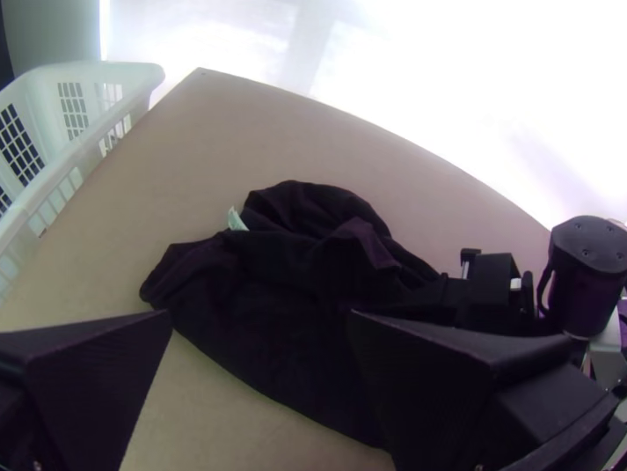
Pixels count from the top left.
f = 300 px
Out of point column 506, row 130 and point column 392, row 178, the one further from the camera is point column 506, row 130.
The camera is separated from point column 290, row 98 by 51.3 centimeters.
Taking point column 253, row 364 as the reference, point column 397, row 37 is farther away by 31.8 centimeters.
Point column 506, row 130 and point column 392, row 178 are 47.1 centimeters apart.
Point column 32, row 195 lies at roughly 20.5 centimeters from the camera.
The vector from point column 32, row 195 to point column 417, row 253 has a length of 46.1 centimeters.
